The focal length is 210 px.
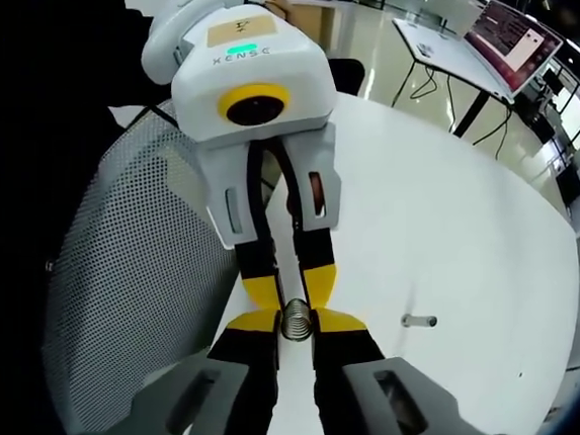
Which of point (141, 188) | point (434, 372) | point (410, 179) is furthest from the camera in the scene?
point (410, 179)

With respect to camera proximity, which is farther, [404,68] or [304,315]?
[404,68]

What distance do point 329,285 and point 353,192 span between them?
0.611ft

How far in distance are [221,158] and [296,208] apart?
0.052 meters

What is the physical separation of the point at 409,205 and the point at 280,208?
18.6cm

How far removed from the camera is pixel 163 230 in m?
0.182

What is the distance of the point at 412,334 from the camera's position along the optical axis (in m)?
0.206

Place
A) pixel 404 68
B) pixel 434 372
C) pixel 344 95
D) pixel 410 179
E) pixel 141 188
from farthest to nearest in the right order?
pixel 404 68, pixel 344 95, pixel 410 179, pixel 434 372, pixel 141 188

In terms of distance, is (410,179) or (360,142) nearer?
(410,179)

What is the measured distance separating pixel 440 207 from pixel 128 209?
398mm

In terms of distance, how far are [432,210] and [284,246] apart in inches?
9.01

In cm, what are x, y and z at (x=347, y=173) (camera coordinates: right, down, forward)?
(8.4, -6.4, 30.1)

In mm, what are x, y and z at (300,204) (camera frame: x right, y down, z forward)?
(6, -7, 123)

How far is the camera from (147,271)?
17.0cm

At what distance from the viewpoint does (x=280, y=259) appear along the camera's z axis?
0.251m

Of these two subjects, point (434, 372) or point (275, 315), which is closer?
point (275, 315)

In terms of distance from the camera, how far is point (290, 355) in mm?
203

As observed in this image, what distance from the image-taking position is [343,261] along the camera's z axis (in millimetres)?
248

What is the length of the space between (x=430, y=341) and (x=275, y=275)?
0.782 ft

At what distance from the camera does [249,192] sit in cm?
12.0

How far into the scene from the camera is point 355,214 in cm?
27.4

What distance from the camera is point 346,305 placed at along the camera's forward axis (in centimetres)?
22.7

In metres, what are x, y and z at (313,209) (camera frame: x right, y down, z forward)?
(0.014, -0.004, 0.124)
